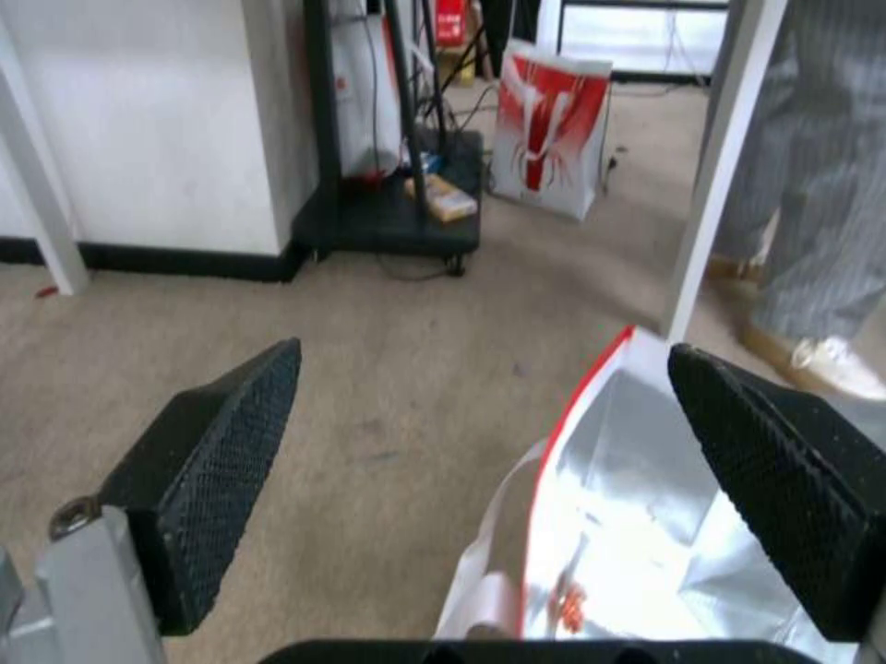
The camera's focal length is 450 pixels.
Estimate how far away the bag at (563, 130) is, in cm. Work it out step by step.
Real size ≈ 29.1 cm
Opposite edges: (496, 124), (604, 135)
Size in the image = √((604 − 496)² + (135 − 124)²) = 109 px
Distance = focal length × real size ÷ size in the image = 450 × 29.1 ÷ 109 = 120.1 cm
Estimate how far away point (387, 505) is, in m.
0.589
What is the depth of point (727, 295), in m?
0.995
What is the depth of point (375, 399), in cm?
72.8
